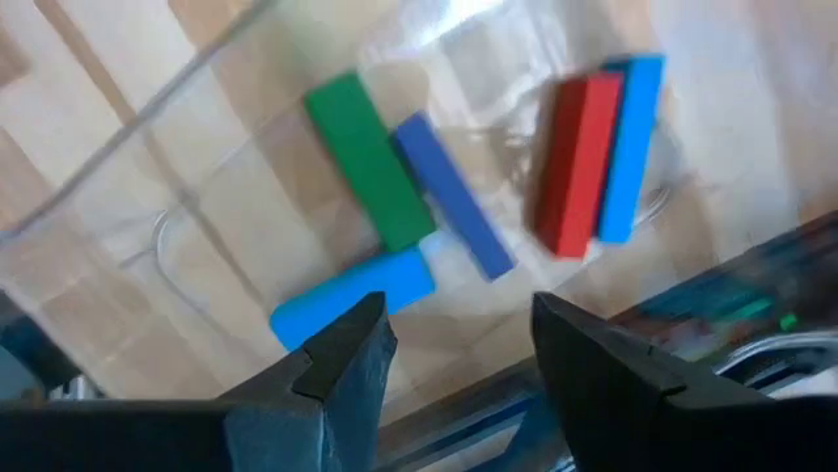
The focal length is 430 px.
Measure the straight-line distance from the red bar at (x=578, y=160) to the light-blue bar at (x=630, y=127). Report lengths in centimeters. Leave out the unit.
2.3

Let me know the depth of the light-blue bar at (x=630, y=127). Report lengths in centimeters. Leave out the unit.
16.4

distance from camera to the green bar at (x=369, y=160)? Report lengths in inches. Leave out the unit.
6.6

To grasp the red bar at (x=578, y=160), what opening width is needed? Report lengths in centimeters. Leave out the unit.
2.5

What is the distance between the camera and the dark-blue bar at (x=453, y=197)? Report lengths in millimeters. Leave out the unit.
168

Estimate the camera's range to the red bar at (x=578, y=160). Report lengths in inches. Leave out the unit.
6.6

